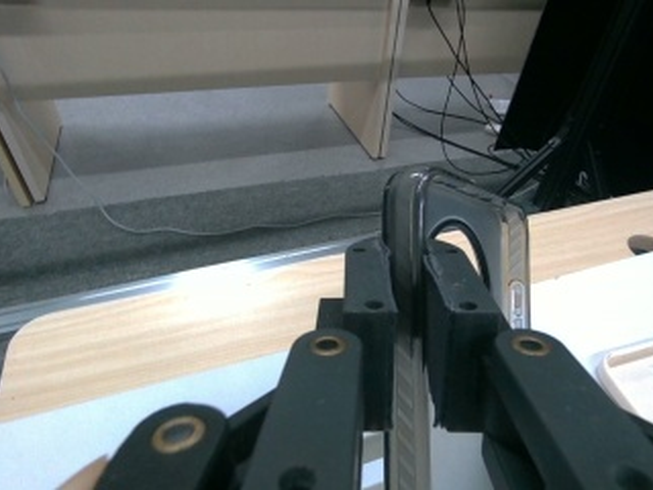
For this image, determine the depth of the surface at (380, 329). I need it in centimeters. 7.8 cm
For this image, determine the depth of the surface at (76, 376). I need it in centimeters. 30.0 cm
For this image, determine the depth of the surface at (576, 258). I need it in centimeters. 40.0 cm
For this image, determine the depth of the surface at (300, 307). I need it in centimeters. 34.4 cm
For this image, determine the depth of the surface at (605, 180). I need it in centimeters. 131.5 cm
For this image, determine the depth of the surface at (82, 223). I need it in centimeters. 144.9 cm
